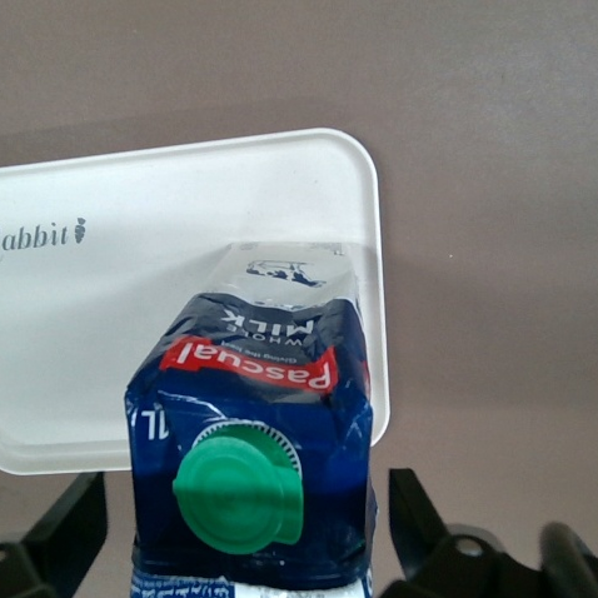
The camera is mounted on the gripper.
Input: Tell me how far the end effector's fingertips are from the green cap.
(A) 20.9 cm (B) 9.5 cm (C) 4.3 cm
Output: C
